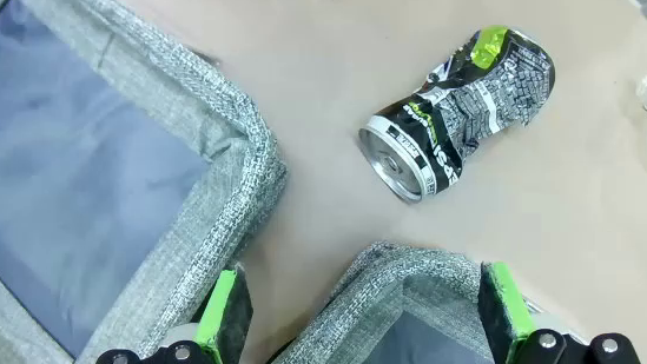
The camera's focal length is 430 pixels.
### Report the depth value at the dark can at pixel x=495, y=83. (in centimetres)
It's about 24.7 cm away.

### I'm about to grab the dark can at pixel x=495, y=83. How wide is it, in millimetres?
Looks like 52 mm.

